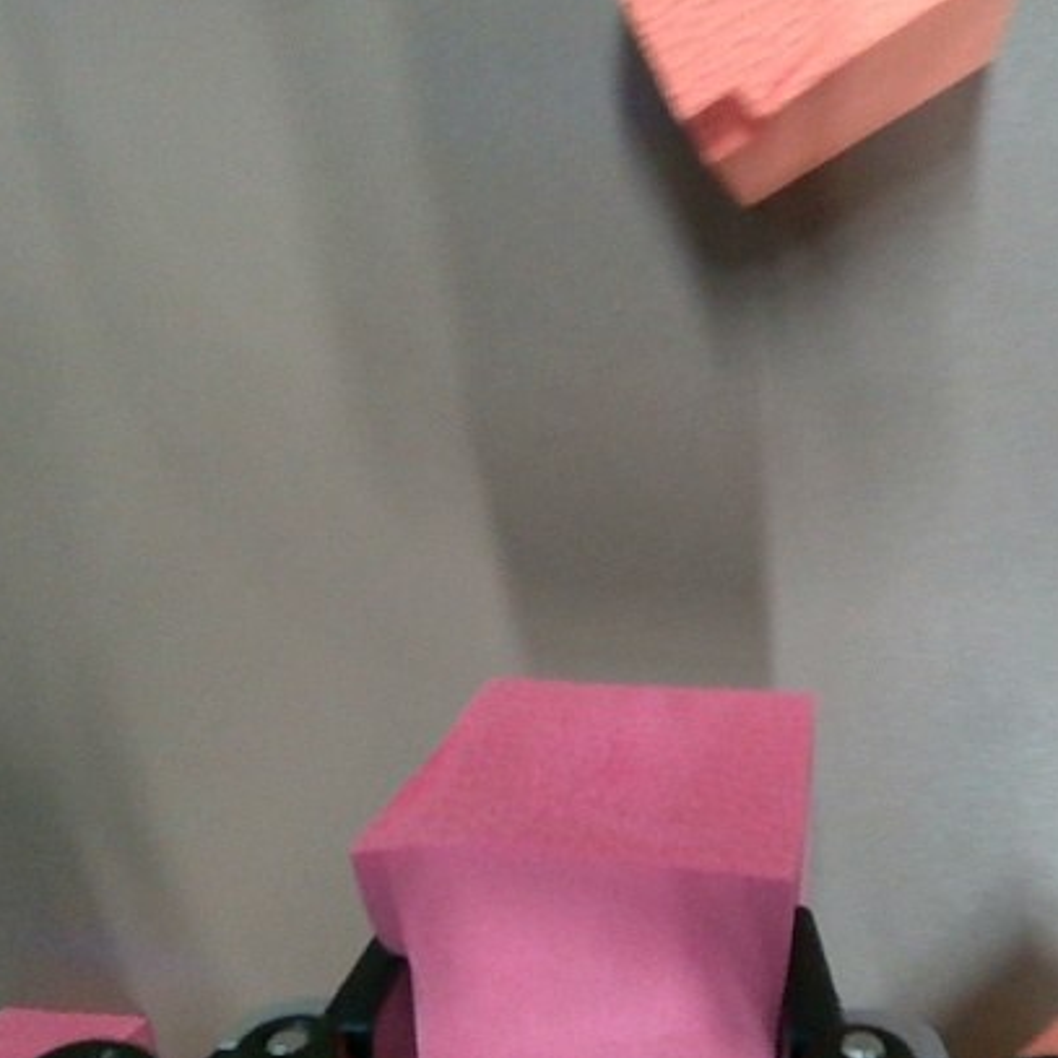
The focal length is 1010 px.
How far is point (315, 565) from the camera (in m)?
0.28
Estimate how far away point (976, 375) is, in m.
0.23
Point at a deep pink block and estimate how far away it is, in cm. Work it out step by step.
Location: (580, 877)
Edges: (386, 942), (783, 963)
Size in the image = √((783 − 386)² + (963 − 942)²) = 398 px
Real size ≈ 5.3 cm
Distance = focal length × real size / size in the image = 1010 × 5.3 / 398 = 13.4 cm
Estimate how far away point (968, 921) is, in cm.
25.7
